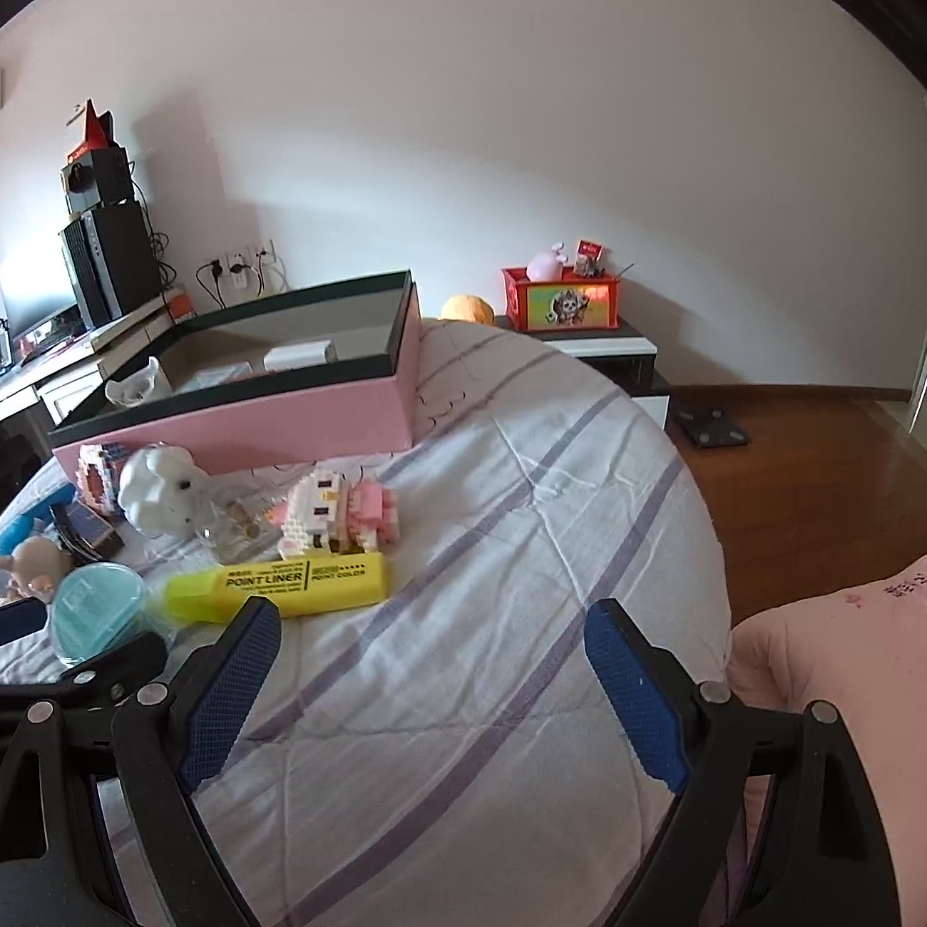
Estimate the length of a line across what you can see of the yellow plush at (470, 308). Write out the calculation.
True size ≈ 13.8 cm
Edge pixels: (443, 305), (494, 312)
Apparent size = √((494 - 443)² + (312 - 305)²) = 51 px
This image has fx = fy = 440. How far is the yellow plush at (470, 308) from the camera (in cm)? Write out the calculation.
Distance from the camera = focal length × true size / apparent size = 440 × 13.8 / 51 = 119.1 cm
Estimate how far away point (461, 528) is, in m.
0.190
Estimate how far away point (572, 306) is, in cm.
116.3
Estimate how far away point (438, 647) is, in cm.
14.6
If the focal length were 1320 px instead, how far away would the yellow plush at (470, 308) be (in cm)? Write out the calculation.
Distance from the camera = focal length × true size / apparent size = 1320 × 13.8 / 51 = 357.2 cm
